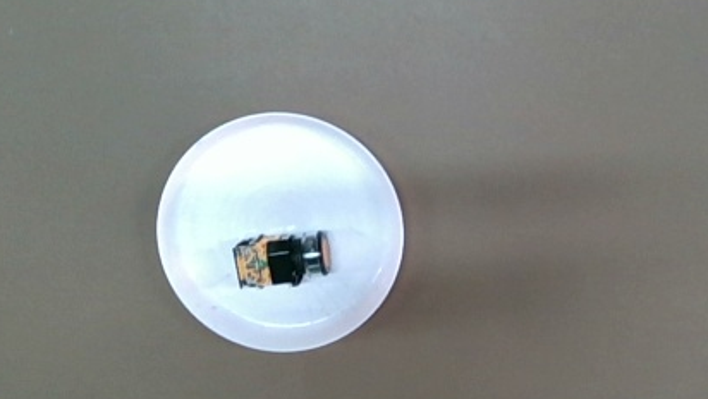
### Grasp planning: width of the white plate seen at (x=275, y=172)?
18.5 centimetres

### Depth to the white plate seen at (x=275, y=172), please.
50.9 centimetres

